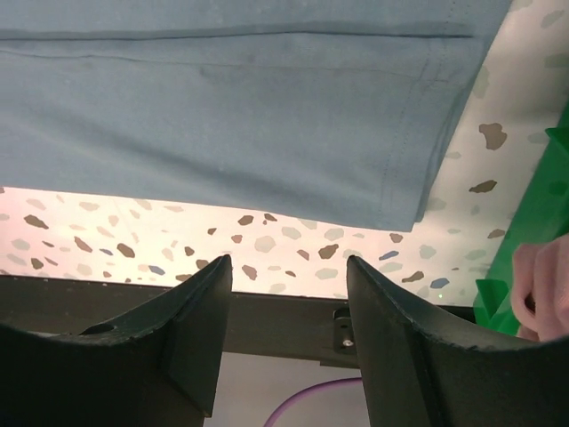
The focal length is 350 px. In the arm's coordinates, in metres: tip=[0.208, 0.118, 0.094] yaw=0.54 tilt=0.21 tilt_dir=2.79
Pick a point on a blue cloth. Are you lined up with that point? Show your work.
Blue cloth: pixel (316, 110)
Where the gripper would land: (308, 155)
Error right in the image: about 0.004 m
Error up in the image: about 0.029 m
Image right, in the arm's axes = (cos(yaw), sin(yaw)) = (cos(0.54), sin(0.54)) = (0.858, 0.514)
Image up, in the arm's axes = (-sin(yaw), cos(yaw)) = (-0.514, 0.858)
Move = error right * image right + error up * image up = 0.004 * (0.858, 0.514) + 0.029 * (-0.514, 0.858) = (-0.011, 0.027) m
Goal = tip + move = (0.208, 0.118) + (-0.011, 0.027) = (0.197, 0.145) m
Length of the move = sqrt((-0.011)^2 + 0.027^2) = 0.029 m
Lined up (within 0.02 m)? 0.029 >= 0.02, so no
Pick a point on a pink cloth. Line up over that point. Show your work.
Pink cloth: pixel (540, 289)
Where the gripper would land: (308, 155)
Error right in the image: about 0.098 m
Error up in the image: about 0.003 m
Image right, in the arm's axes = (cos(yaw), sin(yaw)) = (cos(0.54), sin(0.54)) = (0.858, 0.514)
Image up, in the arm's axes = (-sin(yaw), cos(yaw)) = (-0.514, 0.858)
Move = error right * image right + error up * image up = 0.098 * (0.858, 0.514) + 0.003 * (-0.514, 0.858) = (0.083, 0.053) m
Goal = tip + move = (0.208, 0.118) + (0.083, 0.053) = (0.291, 0.171) m
Length of the move = sqrt(0.083^2 + 0.053^2) = 0.098 m
Lined up already (within 0.02 m)? 0.098 >= 0.02, so no
